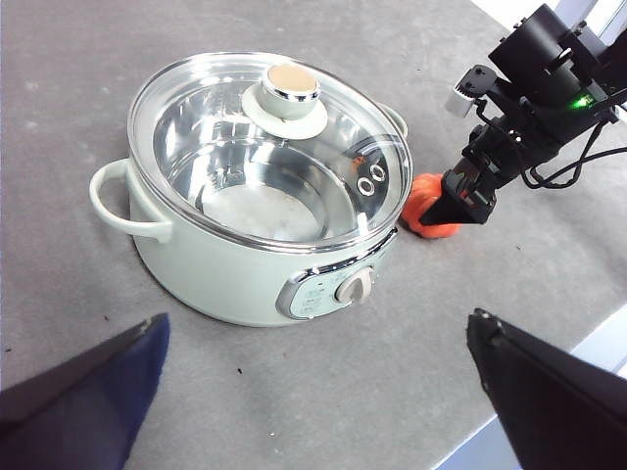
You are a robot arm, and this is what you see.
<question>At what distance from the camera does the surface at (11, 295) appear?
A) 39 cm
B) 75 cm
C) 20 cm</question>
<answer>A</answer>
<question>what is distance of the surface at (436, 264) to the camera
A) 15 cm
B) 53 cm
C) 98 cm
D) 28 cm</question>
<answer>B</answer>
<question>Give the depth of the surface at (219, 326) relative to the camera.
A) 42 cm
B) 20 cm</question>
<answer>A</answer>
